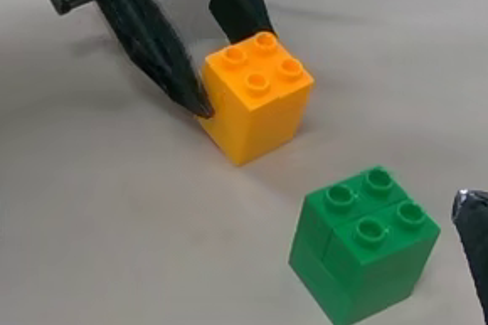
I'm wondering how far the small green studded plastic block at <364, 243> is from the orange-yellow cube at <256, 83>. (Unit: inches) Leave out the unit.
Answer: 3.1
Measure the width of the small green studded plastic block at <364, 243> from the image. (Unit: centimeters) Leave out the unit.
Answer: 4.4
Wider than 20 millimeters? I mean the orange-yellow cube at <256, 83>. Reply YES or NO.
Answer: YES.
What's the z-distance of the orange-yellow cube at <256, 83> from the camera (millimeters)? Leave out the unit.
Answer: 245
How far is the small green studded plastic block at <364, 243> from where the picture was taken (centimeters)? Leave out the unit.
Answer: 19.0
